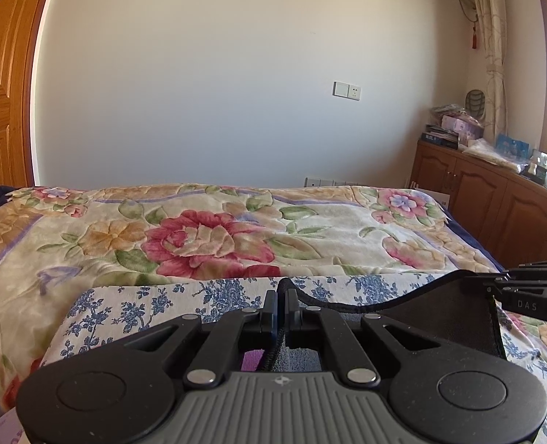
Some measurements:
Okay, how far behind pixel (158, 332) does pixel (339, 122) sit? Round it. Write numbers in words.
One hundred forty-two centimetres
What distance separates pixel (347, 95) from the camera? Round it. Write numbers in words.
One hundred forty-three centimetres
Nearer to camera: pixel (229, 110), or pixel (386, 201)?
Pixel (386, 201)
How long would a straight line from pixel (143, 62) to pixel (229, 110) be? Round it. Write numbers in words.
Fifty-eight centimetres
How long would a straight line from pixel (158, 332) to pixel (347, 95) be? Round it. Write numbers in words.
One hundred sixty-three centimetres
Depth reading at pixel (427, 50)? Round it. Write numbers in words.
One hundred thirty-four centimetres
